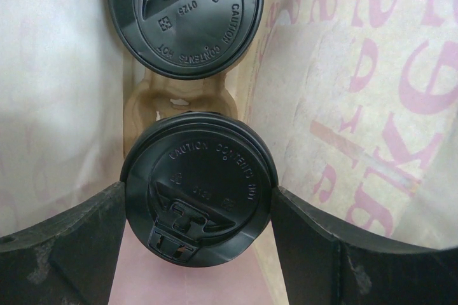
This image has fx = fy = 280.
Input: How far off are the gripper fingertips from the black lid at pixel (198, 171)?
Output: 1.2 centimeters
